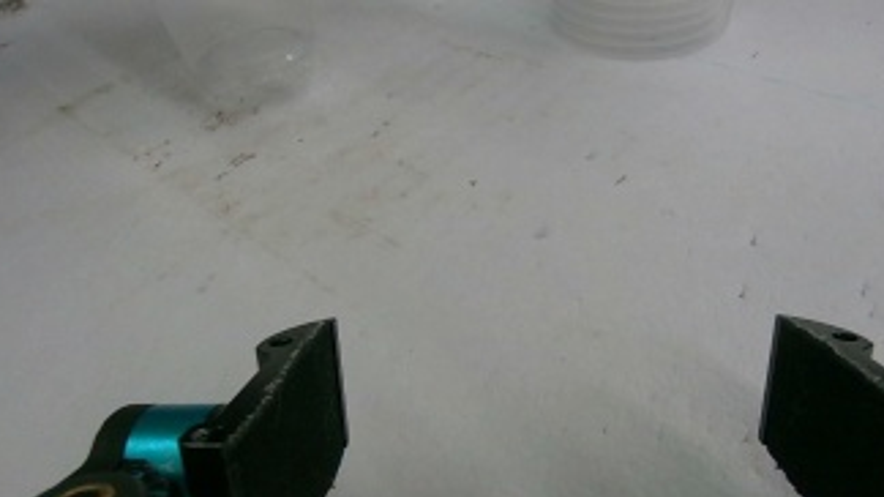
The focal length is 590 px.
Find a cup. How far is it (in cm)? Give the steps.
Location: (628, 28)
Edge pixels: (557, 30), (724, 30)
Apparent size = 724 - 557 = 167 px
Actual size ≈ 6.2 cm
Distance from the camera = focal length · actual size / apparent size = 590 · 6.2 / 167 = 21.9 cm
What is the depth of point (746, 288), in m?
0.147
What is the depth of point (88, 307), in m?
0.161
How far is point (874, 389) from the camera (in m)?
0.073
